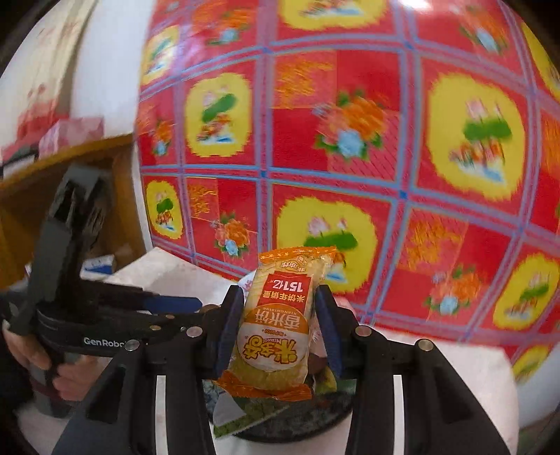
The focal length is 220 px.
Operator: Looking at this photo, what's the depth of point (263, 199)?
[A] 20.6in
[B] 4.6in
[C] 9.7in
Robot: [C] 9.7in
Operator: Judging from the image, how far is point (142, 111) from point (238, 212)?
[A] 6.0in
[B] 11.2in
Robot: [B] 11.2in
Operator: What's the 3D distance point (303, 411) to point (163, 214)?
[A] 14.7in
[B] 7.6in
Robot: [A] 14.7in
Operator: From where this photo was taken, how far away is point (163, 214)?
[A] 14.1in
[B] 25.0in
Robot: [A] 14.1in
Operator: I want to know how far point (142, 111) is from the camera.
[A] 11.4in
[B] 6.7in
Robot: [A] 11.4in
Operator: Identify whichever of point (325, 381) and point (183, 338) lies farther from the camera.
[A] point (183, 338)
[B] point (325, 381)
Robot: [B] point (325, 381)
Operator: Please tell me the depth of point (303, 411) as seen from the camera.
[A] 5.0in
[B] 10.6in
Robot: [A] 5.0in
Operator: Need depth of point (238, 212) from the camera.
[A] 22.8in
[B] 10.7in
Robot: [B] 10.7in
